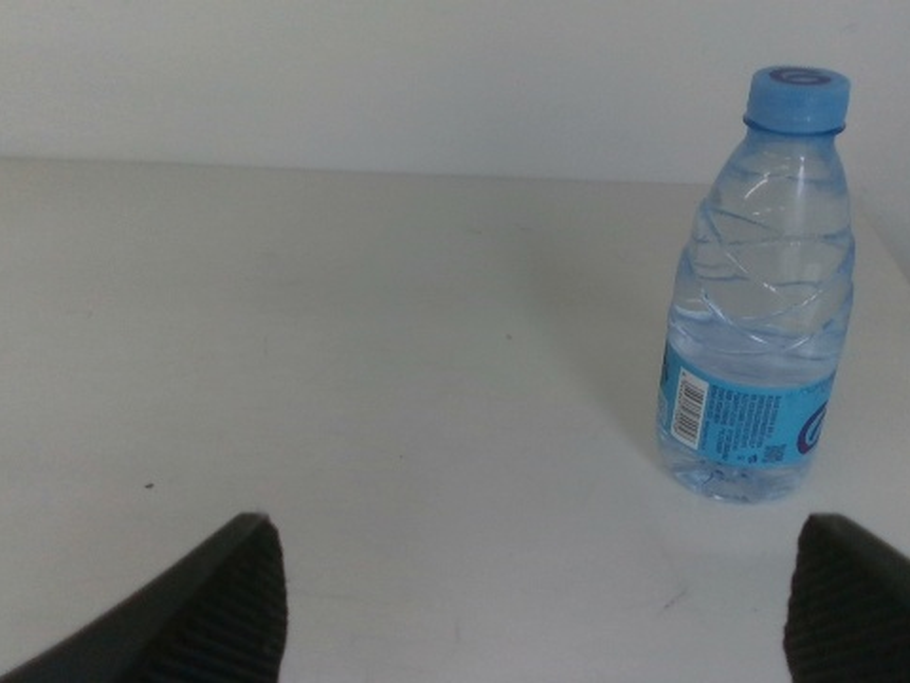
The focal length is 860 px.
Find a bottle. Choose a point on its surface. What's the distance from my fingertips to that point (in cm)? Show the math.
Where the fingertips would meet: pixel (544, 568), depth: about 11.9 cm
Bottle: pixel (759, 306), depth: about 30.0 cm
Ahead = object depth - fingertip depth = 30.0 - 11.9 = 18.1 cm
Right of the fingertips: about 8.5 cm
Down from the fingertips: about -4.3 cm
Distance = sqrt(ahead^2 + right^2 + down^2) = sqrt(18.1^2 + 8.5^2 + (-4.3)^2) = 20.5 cm
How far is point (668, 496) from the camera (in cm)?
35.0
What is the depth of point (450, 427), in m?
0.387
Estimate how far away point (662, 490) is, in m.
0.353
